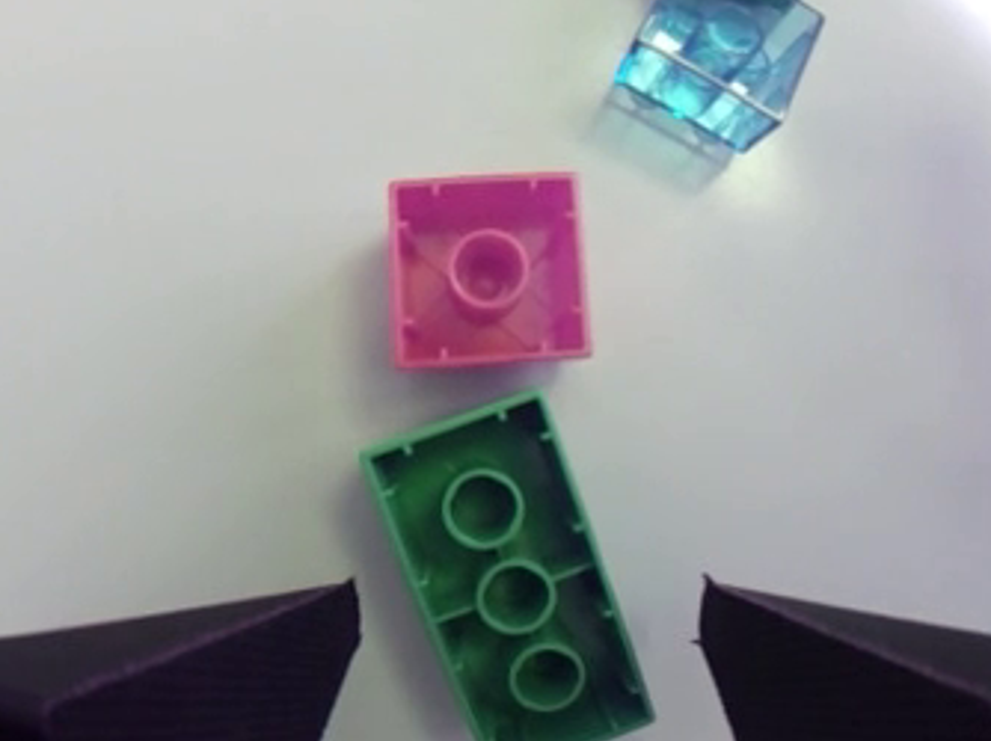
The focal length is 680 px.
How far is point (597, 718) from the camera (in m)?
0.113
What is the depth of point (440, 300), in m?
0.109
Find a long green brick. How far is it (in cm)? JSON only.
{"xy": [473, 487], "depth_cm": 11.2}
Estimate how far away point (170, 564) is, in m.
0.125
